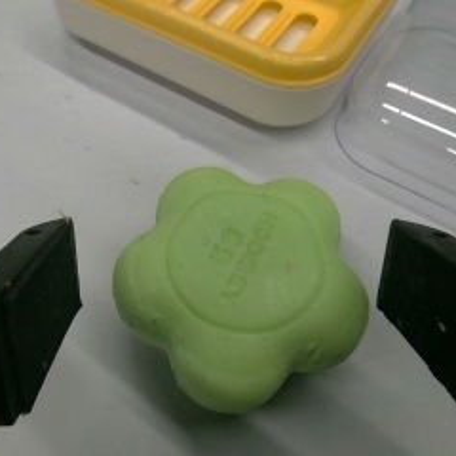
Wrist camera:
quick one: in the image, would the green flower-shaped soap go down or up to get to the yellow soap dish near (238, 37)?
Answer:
up
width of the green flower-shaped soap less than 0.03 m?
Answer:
no
